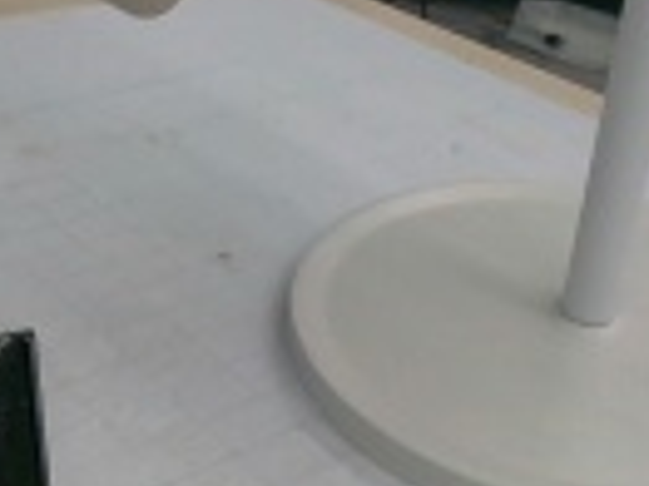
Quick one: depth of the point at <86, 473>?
From the viewpoint of this photo, the point at <86, 473> is 30.4 centimeters away.
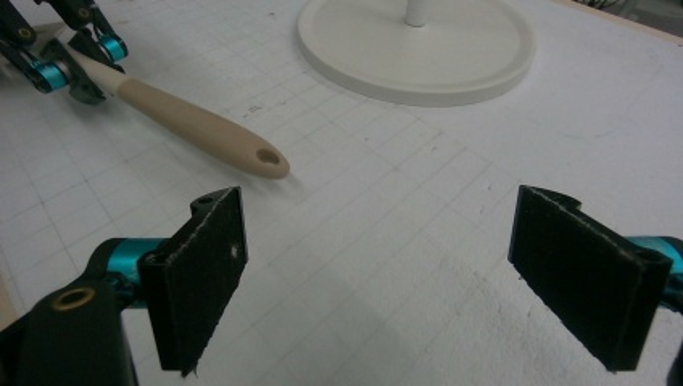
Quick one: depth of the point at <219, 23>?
From the viewpoint of this photo, the point at <219, 23> is 32.7 centimeters away.
